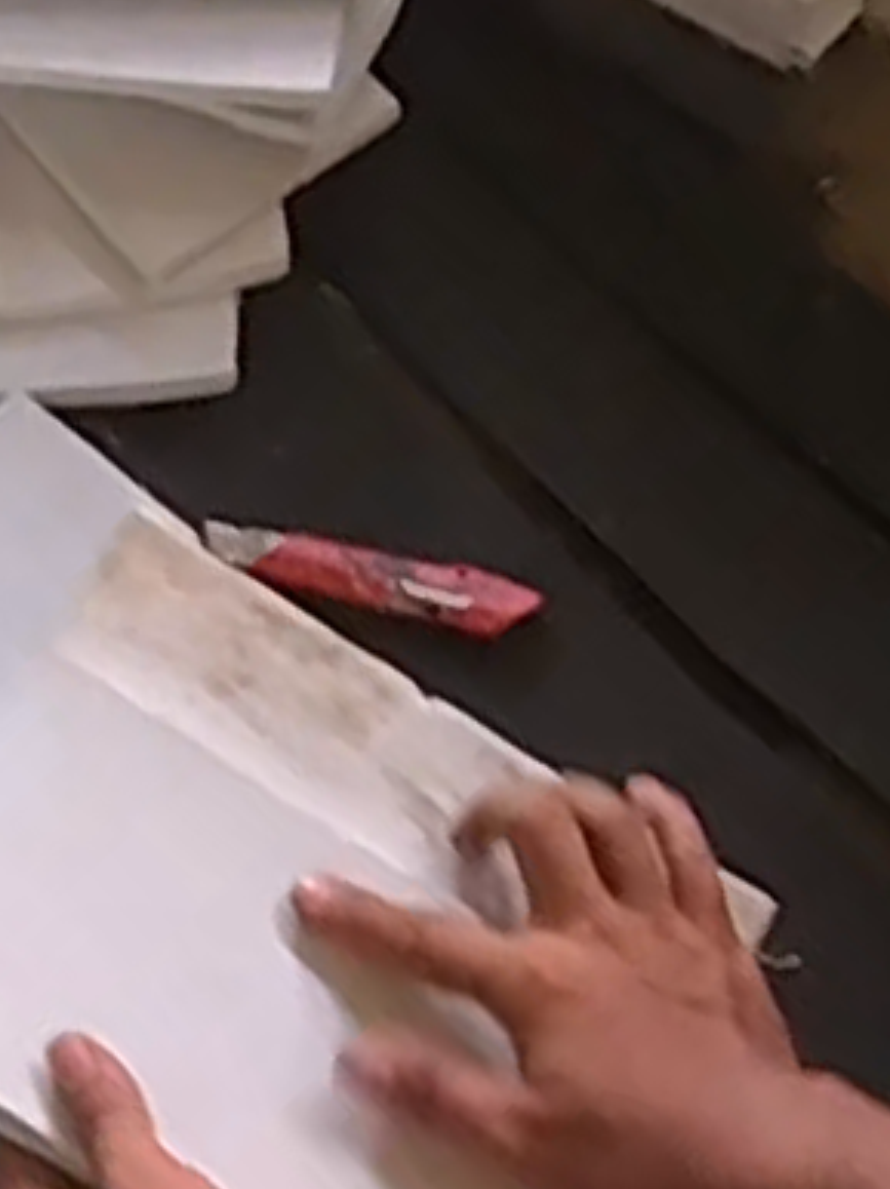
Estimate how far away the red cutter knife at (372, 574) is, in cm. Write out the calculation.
Edge pixels: (202, 540), (538, 615)
Real span across the view: about 16.3 cm
Span in the image = sqrt((538 - 202)^2 + (615 - 540)^2) = 344 px
Focal length: about 1870 px
Depth = focal length * real span / span in the image = 1870 * 16.3 / 344 = 88.6 cm
